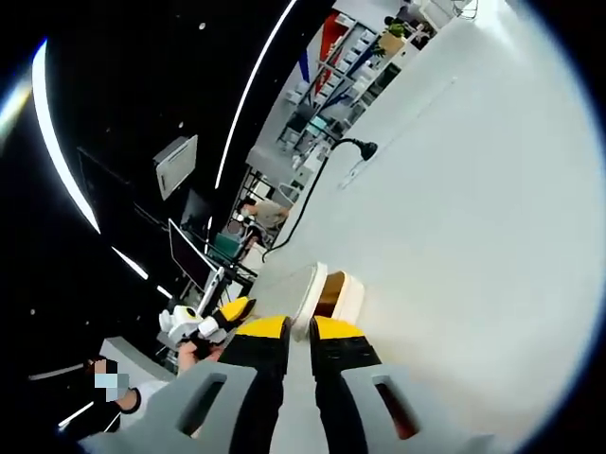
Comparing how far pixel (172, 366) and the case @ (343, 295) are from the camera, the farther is pixel (172, 366).
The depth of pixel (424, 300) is 0.091 metres.
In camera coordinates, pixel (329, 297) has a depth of 0.144 metres.
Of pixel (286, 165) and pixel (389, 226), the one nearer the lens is pixel (389, 226).
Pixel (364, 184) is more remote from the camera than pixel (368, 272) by 0.124 metres.
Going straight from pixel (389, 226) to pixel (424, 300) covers 0.086 metres.
